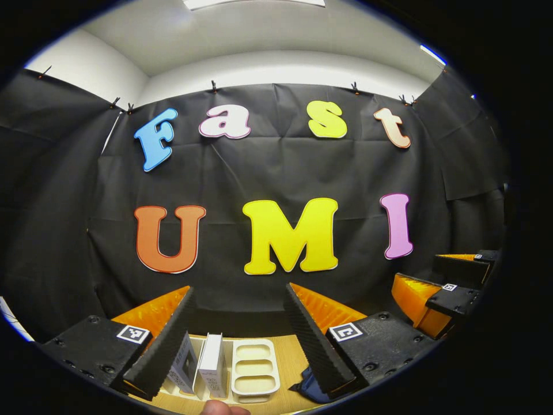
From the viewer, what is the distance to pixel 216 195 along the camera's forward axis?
2.410 feet

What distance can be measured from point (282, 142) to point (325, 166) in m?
0.24

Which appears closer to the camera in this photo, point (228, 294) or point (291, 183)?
point (228, 294)

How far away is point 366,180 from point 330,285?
21.40 inches

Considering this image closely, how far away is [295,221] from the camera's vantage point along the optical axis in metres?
0.72

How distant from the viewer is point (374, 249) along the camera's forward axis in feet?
2.25

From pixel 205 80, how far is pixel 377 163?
1.64m

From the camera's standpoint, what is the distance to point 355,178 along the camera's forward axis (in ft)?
2.59

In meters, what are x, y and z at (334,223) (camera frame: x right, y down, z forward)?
(0.241, 0.074, 0.726)

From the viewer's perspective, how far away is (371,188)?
30.37 inches

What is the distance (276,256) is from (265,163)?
447 mm

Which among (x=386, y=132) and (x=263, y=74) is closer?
(x=386, y=132)

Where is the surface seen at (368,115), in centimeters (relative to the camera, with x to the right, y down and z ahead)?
(61.6, -64.2, 92.2)

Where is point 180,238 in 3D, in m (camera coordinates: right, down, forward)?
(-0.394, 0.147, 0.675)

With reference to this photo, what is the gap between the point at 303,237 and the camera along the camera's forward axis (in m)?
0.71

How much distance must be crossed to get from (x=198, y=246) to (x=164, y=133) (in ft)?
2.37

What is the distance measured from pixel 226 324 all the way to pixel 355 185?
0.87 m

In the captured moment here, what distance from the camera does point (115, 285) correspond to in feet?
1.86

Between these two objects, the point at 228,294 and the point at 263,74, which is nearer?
the point at 228,294

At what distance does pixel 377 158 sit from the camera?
81.2 centimetres

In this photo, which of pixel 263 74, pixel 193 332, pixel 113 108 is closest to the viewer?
pixel 193 332

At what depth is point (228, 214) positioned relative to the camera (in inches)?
28.19

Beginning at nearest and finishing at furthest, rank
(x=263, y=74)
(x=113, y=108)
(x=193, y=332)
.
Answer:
1. (x=193, y=332)
2. (x=113, y=108)
3. (x=263, y=74)
